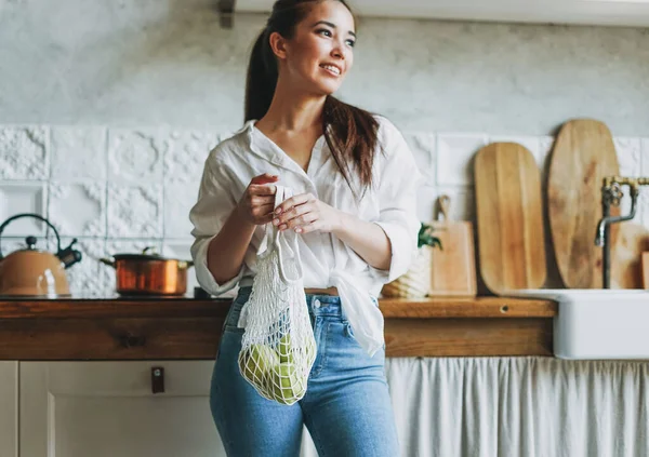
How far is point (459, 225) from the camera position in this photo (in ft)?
7.14

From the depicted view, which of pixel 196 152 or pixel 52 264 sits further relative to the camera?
pixel 196 152

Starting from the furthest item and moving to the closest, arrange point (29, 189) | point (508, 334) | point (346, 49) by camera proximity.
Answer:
point (29, 189) > point (508, 334) > point (346, 49)

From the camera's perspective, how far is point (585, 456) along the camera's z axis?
168 centimetres

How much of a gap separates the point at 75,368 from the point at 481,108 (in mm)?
1351

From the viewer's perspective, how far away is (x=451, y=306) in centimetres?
162

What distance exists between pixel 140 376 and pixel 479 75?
1311mm

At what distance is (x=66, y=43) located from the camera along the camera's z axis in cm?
214

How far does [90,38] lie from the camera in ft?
7.03

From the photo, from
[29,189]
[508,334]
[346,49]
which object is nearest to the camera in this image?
[346,49]

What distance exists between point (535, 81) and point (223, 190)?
1.22 meters

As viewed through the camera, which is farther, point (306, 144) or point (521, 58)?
point (521, 58)

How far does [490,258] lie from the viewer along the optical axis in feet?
7.11

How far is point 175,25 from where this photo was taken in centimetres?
216

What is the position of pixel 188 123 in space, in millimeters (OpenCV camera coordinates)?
(-386, -298, 2156)

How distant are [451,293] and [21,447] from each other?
3.79 ft

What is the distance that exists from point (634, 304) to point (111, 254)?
1352 millimetres

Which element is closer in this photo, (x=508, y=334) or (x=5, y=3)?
(x=508, y=334)

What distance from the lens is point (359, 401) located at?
4.09 ft

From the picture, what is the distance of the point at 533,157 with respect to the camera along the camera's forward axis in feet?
7.30

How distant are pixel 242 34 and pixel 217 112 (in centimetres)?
24

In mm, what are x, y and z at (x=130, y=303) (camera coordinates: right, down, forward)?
(-404, 155, 1578)

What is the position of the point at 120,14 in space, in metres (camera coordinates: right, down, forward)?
(-0.58, -0.61, 2.15)
